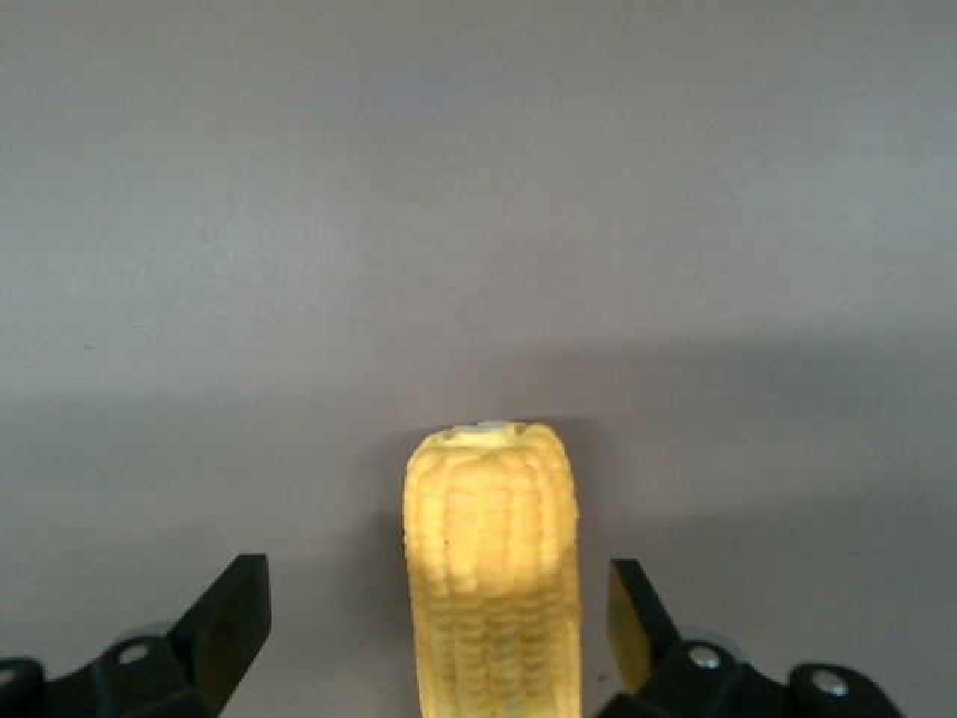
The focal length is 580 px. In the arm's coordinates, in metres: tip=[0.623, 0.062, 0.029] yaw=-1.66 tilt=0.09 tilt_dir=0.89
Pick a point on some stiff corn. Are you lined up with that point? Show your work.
Stiff corn: pixel (492, 575)
Spot straight below the gripper: (444, 572)
Gap right in the image ~ 0.015 m
Gap up in the image ~ 0.004 m
Image right, in the arm's axes = (cos(yaw), sin(yaw)) = (cos(-1.66), sin(-1.66)) = (-0.089, -0.996)
Image up, in the arm's axes = (-sin(yaw), cos(yaw)) = (0.996, -0.089)
Move = gap right * image right + gap up * image up = 0.015 * (-0.089, -0.996) + 0.004 * (0.996, -0.089) = (0.003, -0.015) m
New position = tip + move = (0.623, 0.062) + (0.003, -0.015) = (0.626, 0.047) m
Distance to move = sqrt(0.003**2 + (-0.015)**2) = 0.015 m
Lined up (within 0.02 m)? 0.015 < 0.02, so yes
